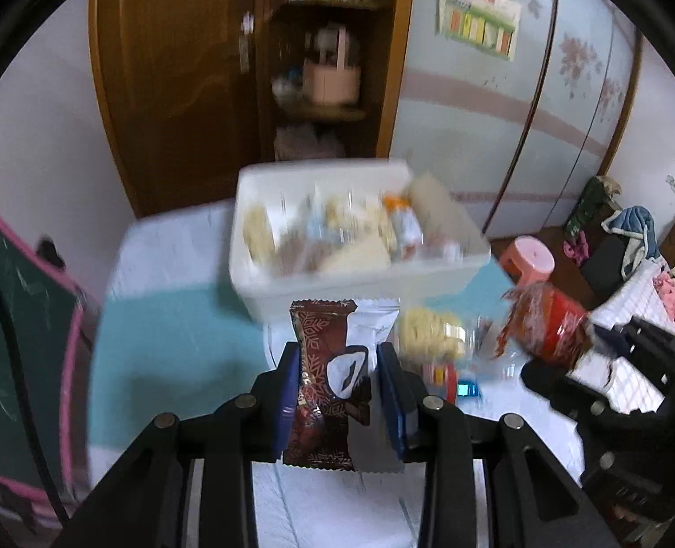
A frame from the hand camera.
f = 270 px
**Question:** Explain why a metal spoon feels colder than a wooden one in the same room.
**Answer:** Metal conducts heat away from your hand faster than wood does.

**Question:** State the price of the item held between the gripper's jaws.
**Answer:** The photo doesn't show its price, so I can't tell.

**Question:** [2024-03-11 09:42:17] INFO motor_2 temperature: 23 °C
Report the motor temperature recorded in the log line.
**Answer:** The recorded motor temperature is 23 °C.

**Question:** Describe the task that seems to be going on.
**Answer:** A gripper seems to be sorting packaged snacks between the table and a white container.

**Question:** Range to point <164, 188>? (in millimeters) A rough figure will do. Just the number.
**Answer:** 1318

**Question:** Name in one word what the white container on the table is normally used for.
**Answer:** Storage

